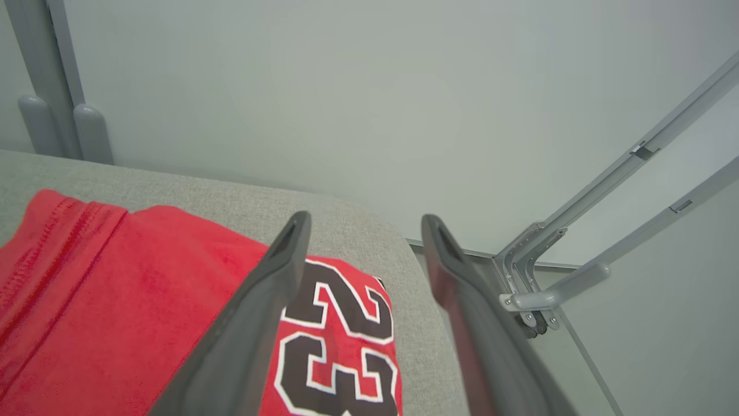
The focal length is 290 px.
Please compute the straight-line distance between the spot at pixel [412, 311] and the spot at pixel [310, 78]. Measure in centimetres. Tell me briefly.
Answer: From the spot at pixel [412, 311] to the spot at pixel [310, 78] it is 36.1 centimetres.
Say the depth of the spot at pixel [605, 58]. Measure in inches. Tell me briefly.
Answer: The camera sees the spot at pixel [605, 58] at a depth of 18.5 inches.
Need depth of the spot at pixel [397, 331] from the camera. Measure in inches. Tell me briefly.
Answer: The range from the camera to the spot at pixel [397, 331] is 8.5 inches.
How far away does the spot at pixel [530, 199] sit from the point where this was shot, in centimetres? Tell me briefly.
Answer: The distance between the lens and the spot at pixel [530, 199] is 71.7 centimetres.
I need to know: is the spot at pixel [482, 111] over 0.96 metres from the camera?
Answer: No
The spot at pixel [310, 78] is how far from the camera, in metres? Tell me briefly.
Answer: In camera coordinates, the spot at pixel [310, 78] has a depth of 0.426 metres.
